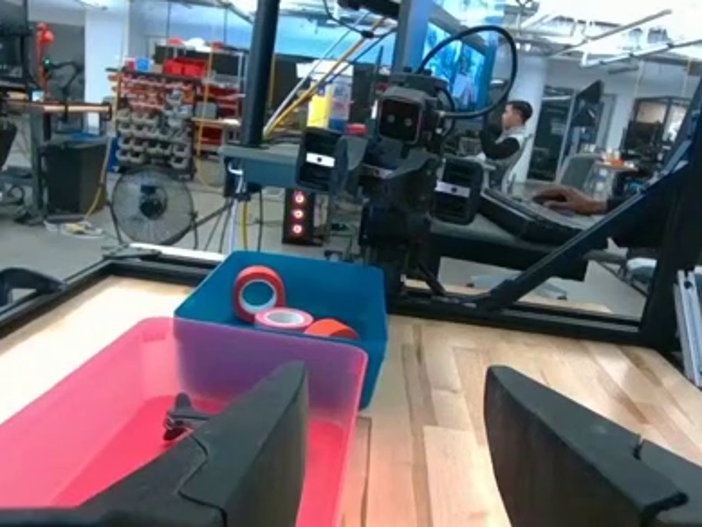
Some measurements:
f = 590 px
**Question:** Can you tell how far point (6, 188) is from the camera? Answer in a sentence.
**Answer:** From where the picture was taken, point (6, 188) is about 11.2 ft away.

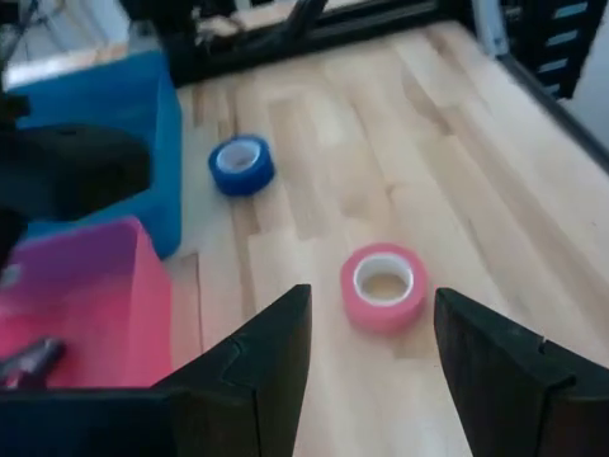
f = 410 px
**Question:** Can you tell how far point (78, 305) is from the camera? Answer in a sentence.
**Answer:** From where the picture was taken, point (78, 305) is about 1.2 ft away.

